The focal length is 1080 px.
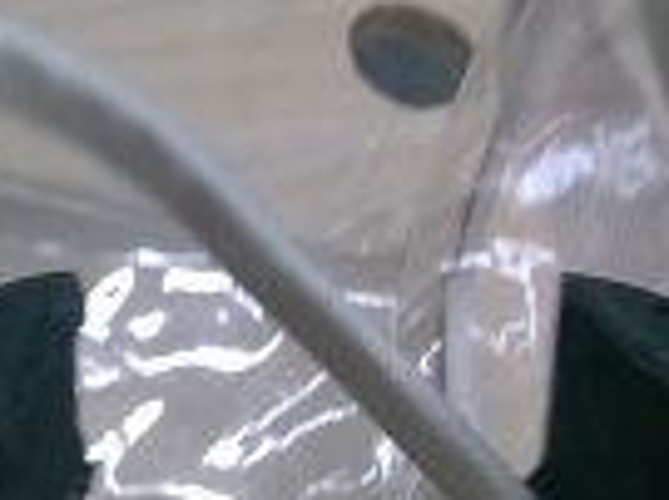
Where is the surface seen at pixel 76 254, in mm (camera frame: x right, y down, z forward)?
(-77, 2, 314)

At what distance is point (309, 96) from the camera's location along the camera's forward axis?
37.3cm

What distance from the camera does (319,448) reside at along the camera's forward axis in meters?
0.306

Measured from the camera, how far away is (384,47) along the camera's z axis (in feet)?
1.303

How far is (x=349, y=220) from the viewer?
35.1 centimetres

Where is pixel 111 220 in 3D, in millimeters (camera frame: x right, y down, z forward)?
(-68, -9, 323)

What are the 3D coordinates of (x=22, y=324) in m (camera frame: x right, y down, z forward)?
(-0.027, 0.006, 0.091)

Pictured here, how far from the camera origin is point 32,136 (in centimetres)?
33.1

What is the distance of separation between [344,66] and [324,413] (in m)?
0.133

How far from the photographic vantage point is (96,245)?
1.041 feet

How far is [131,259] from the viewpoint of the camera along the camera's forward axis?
0.317m

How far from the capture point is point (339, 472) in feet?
0.997

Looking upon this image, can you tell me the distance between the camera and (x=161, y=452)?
0.291m
